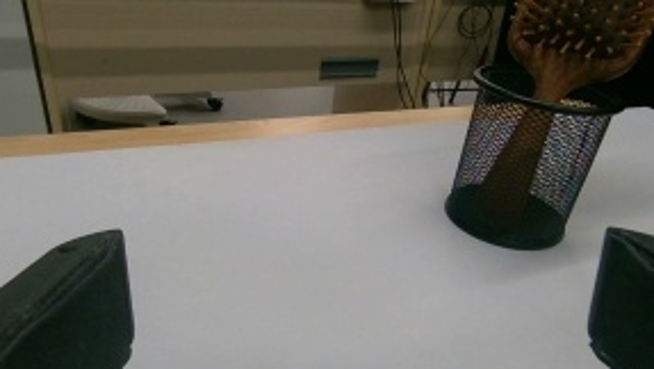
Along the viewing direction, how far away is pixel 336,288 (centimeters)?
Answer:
Pixel 336,288 sits about 27.2 centimeters away.
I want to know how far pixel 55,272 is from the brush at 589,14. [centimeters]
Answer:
Best guess: 33.7 centimeters.
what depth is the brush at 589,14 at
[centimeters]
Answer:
That's 31.6 centimeters.
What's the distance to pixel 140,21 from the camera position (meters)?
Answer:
Depth: 1.311 meters.
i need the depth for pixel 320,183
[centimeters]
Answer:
Estimated at 38.3 centimeters.
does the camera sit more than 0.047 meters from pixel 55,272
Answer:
Yep.
